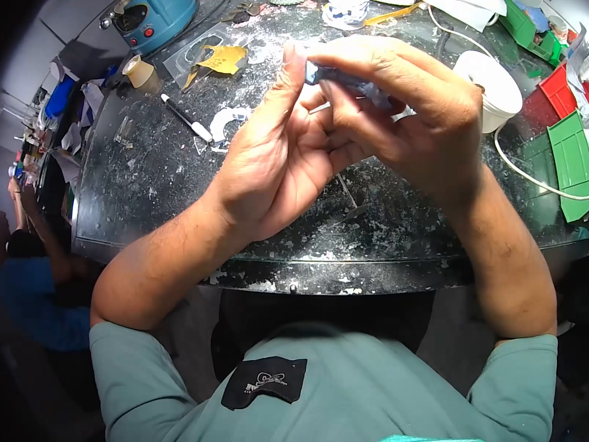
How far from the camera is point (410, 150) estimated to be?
10.8cm

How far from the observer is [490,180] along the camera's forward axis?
0.12 meters

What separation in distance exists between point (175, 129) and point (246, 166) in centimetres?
20.4

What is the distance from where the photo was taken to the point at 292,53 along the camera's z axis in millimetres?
102

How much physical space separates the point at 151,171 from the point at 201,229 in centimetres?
17.2

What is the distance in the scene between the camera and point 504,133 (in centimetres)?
18.7

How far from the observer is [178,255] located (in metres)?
0.16

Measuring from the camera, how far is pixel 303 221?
0.706 feet

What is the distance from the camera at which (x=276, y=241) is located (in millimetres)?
218

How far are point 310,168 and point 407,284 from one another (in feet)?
0.48

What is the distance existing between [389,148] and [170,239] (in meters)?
0.17

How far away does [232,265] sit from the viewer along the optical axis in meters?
0.23

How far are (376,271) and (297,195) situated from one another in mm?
107

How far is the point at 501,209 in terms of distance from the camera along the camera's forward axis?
120mm

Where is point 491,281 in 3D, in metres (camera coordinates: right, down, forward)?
(0.176, 0.057, 0.142)

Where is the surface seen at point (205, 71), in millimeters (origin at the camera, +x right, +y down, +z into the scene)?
(-136, -211, 257)

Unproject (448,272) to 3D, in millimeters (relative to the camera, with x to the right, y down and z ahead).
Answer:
(156, 54, 189)
